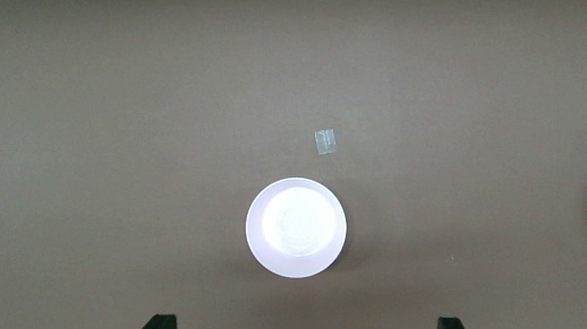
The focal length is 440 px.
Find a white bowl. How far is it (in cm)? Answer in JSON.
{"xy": [296, 217], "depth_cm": 56.5}
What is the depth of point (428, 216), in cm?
56.7
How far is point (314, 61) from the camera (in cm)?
56.9
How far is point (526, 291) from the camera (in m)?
0.566
